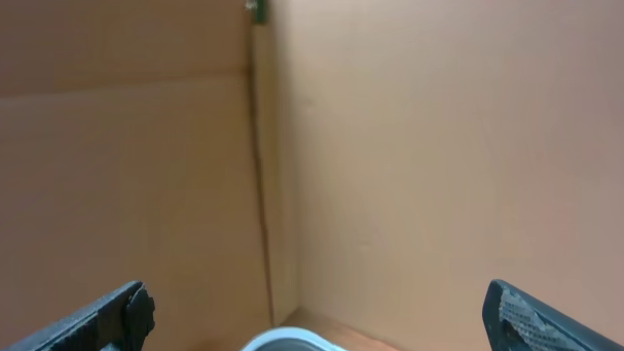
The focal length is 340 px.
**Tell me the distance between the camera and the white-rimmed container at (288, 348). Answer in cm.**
46.8

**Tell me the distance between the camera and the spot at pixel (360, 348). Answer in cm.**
78.9

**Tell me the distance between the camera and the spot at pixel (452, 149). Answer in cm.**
58.5

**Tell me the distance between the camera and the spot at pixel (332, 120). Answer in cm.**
69.8

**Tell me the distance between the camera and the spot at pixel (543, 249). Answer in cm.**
55.9

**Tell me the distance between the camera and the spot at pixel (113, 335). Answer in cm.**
8.1

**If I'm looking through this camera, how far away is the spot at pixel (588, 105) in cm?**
46.2

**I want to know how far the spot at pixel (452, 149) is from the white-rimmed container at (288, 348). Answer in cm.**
42.2

